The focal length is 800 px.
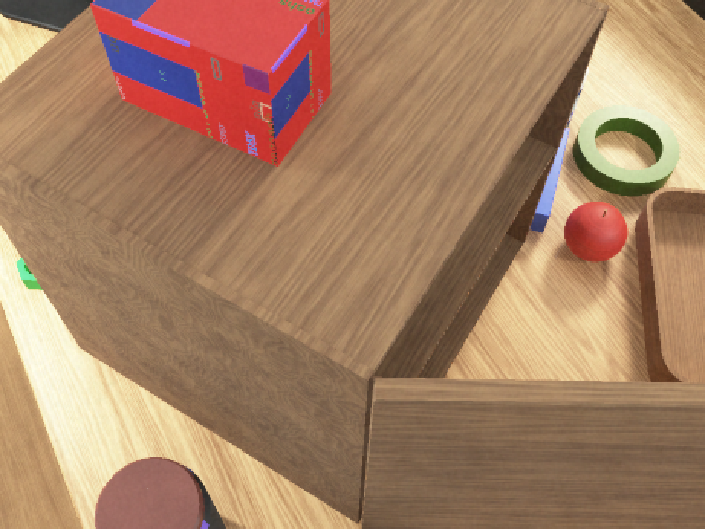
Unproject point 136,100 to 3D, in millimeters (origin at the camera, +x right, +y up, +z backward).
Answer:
(-142, 108, -521)

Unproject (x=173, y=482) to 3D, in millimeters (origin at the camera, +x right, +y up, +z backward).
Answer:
(-129, -157, -575)

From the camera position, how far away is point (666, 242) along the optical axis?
0.855 m

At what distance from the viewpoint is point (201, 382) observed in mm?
629

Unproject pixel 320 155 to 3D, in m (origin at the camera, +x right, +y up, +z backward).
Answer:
(-0.021, 0.070, -0.508)

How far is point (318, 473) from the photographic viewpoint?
0.641 m

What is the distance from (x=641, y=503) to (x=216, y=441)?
0.370 m

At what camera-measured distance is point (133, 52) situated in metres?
0.478

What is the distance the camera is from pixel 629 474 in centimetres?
52.9

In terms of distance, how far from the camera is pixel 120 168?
0.501 meters

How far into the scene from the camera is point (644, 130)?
3.024 ft

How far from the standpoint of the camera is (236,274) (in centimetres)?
46.2

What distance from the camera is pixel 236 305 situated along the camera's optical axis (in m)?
0.451
